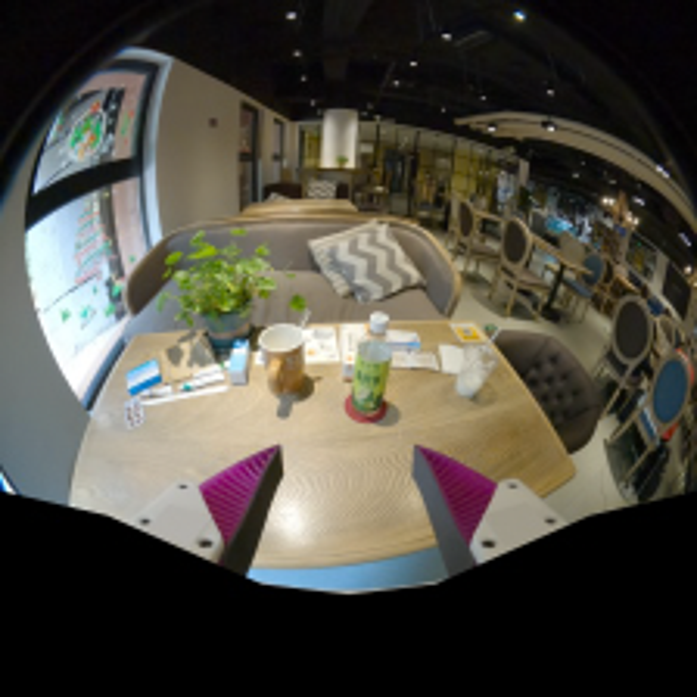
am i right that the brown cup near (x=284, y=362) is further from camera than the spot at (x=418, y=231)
No
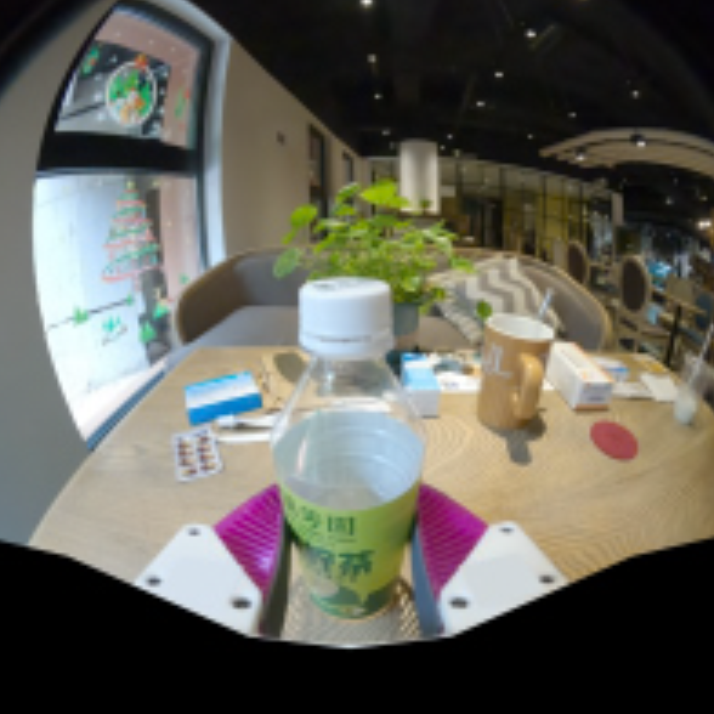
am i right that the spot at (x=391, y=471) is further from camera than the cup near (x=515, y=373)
No
